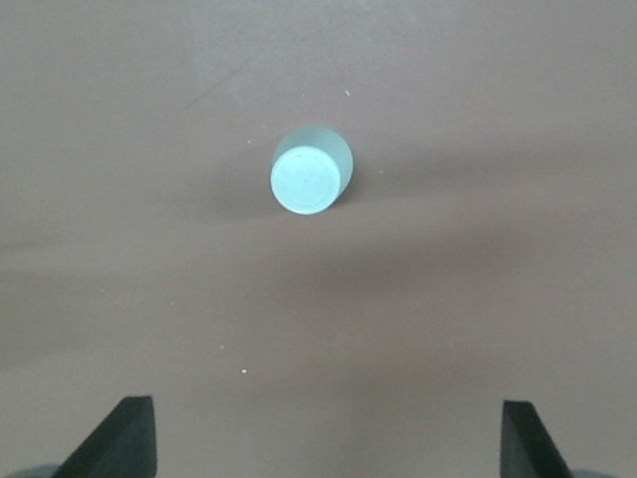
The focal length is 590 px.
**Question:** The gripper should point straight at the sage green cup at column 310, row 169. How far must it move in each in-plane direction in cm? Roughly is fine. Just the number. Positive means right and down.
**Answer:** [-4, -5]

**Question:** how far ahead along the gripper direction is the sage green cup at column 310, row 169
(Unit: cm) Roughly is fine. Just the number.
**Answer:** 32

